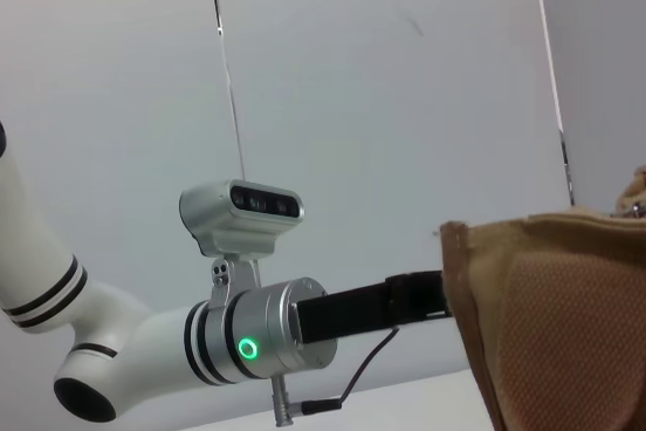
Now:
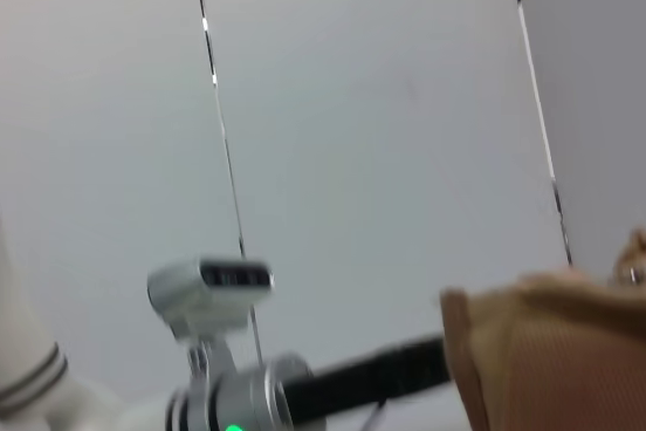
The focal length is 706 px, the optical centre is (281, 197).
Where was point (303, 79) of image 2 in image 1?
[309, 25]
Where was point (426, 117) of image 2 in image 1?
[433, 66]
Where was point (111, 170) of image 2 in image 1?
[116, 116]
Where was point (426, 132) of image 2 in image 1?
[433, 81]
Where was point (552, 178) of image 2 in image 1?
[559, 128]
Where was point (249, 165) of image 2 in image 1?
[254, 113]
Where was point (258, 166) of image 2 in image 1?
[262, 114]
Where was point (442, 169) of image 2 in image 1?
[448, 118]
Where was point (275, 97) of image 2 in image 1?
[281, 44]
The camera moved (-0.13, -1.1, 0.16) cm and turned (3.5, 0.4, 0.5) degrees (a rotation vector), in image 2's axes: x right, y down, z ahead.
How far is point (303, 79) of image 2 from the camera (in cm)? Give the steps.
In image 1: (309, 25)
Lens distortion: small
With the camera's turn undone = (309, 25) rotated by (-3.5, -0.4, -0.5) degrees = (302, 70)
Shift in y = 70 - 79 = -9 px, too small to triangulate
Depth by eye ≈ 88.9 cm
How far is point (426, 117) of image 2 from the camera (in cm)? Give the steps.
In image 1: (433, 66)
Lens distortion: small
With the camera's turn undone = (433, 66) rotated by (-3.5, -0.4, -0.5) degrees = (425, 109)
Shift in y = 109 - 117 = -8 px, too small to triangulate
Depth by eye ≈ 90.4 cm
